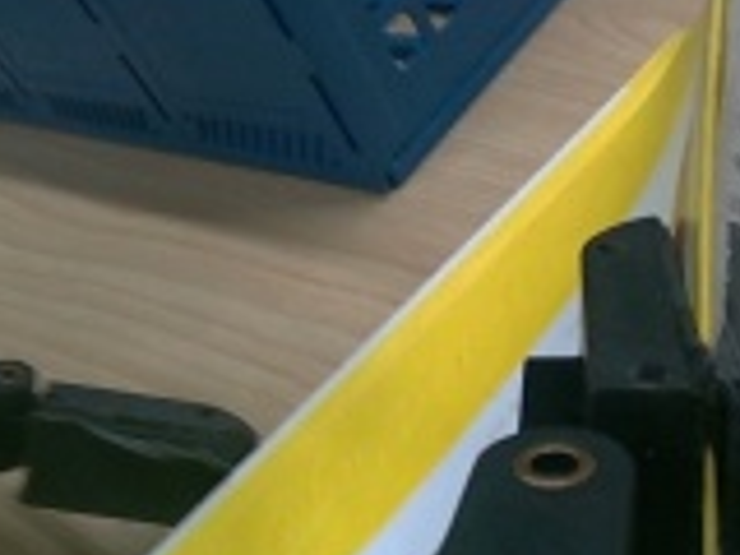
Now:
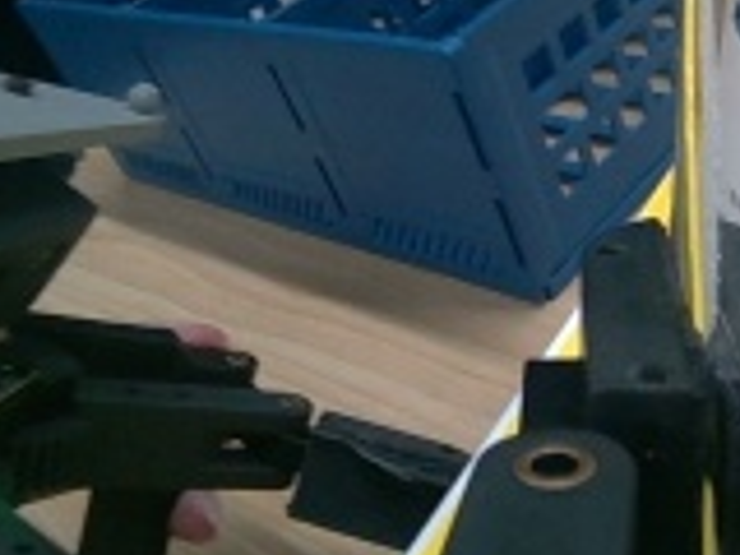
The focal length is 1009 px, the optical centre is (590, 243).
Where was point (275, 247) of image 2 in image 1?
[102, 166]
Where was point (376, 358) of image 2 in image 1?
[206, 273]
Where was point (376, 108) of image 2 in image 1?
out of view
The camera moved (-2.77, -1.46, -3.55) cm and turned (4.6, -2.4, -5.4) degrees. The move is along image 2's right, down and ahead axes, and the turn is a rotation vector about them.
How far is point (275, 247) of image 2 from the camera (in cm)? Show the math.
In image 1: (102, 166)
Lens distortion: small
Without the rotation = (102, 166) rotated by (-4.6, 2.4, 5.4) degrees = (161, 205)
Parallax in x = 161 - 275 = -114 px
Pixels from centre = 161 - 590 = -429 px
Depth = (focal length × move right - pixels from centre × move ahead) / parallax = (1009 × (-2.77) - (-429) × (-3.55)) / (-114) = (-2794.93 - 1522.95) / (-114) = -4317.88 / (-114) = 37.9 cm
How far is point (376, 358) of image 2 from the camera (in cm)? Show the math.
In image 1: (206, 273)
Lens distortion: small
Without the rotation = (206, 273) rotated by (-4.6, 2.4, 5.4) degrees = (247, 319)
Parallax in x = 247 - 376 = -129 px
Pixels from centre = 247 - 590 = -343 px
Depth = (focal length × move right - pixels from centre × move ahead) / parallax = (1009 × (-2.77) - (-343) × (-3.55)) / (-129) = (-2794.93 - 1217.65) / (-129) = -4012.58 / (-129) = 31.1 cm
